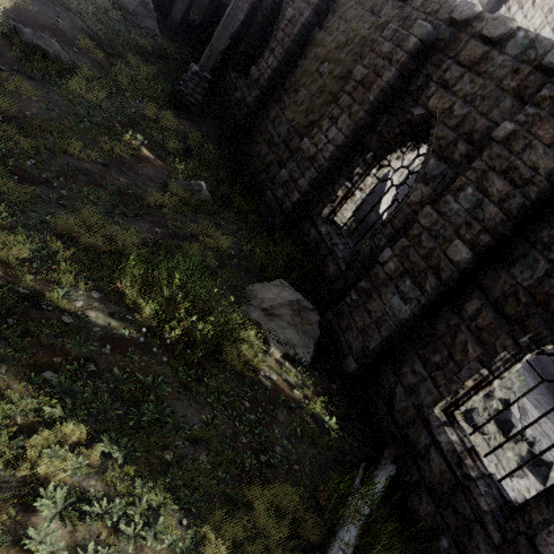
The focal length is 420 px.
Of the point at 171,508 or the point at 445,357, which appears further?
the point at 445,357

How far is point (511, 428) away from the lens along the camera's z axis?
932 centimetres

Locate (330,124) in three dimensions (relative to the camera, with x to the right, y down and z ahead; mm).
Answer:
(1321, -3514, 10101)

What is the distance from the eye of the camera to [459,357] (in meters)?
5.96

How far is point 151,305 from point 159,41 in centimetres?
1431

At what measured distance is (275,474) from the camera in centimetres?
491

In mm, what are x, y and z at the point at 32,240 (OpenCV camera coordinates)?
(-3256, -452, 6202)

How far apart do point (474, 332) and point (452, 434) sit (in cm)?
156

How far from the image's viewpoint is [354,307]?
7566 mm

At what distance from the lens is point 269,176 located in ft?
40.6

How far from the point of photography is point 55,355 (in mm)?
4635

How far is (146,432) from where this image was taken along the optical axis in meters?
4.44

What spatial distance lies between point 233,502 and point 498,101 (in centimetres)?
720

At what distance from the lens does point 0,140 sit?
26.9 ft

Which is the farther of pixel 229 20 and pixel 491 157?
pixel 229 20

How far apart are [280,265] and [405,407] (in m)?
3.67

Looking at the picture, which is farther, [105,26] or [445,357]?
[105,26]

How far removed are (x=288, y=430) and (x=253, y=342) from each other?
1484 mm

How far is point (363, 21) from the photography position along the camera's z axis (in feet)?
35.9

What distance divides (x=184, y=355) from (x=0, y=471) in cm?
237

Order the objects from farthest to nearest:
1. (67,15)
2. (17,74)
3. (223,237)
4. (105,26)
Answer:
(105,26)
(67,15)
(17,74)
(223,237)

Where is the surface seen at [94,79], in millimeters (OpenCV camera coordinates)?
(-4448, -4828, 11586)

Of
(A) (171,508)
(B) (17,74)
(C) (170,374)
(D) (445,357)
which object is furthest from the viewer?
(B) (17,74)
